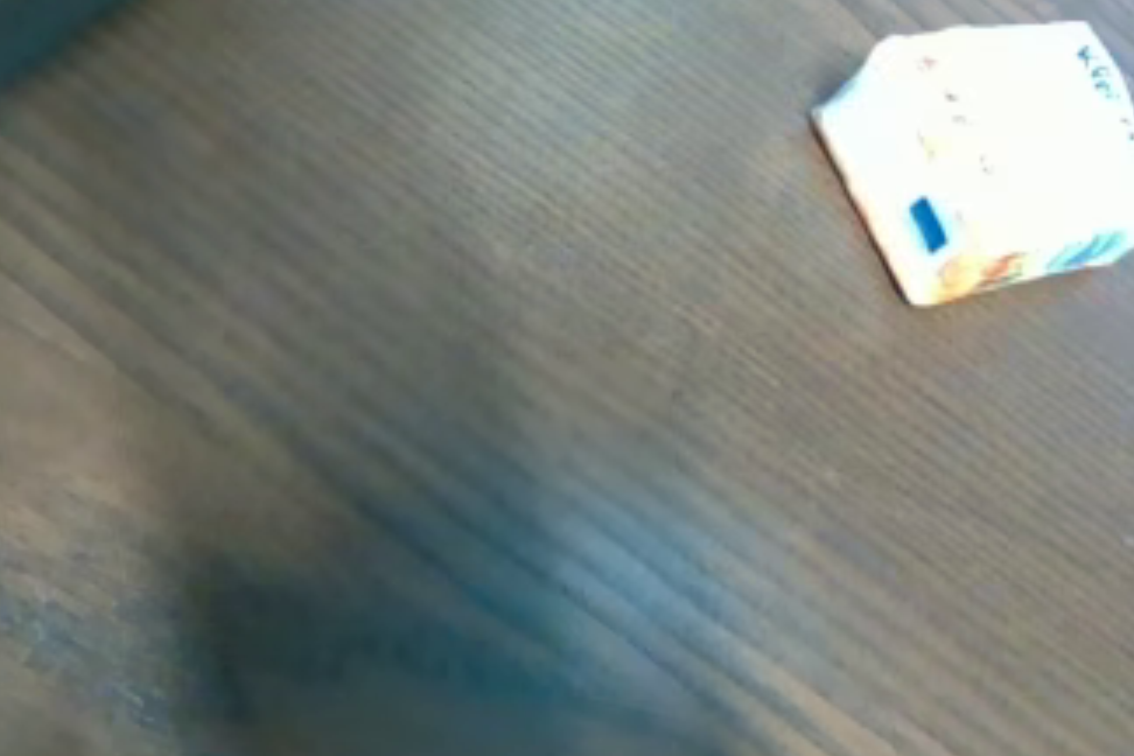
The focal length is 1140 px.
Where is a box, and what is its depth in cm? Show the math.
Pixel: (995, 155)
Opposite edges: (932, 33), (1057, 275)
Apparent size = √((1057 − 932)² + (275 − 33)²) = 272 px
True size ≈ 5.9 cm
Distance = focal length × true size ÷ apparent size = 1140 × 5.9 ÷ 272 = 24.7 cm
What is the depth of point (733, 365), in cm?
22.2
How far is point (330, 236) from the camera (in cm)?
19.8
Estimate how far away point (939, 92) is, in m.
0.236
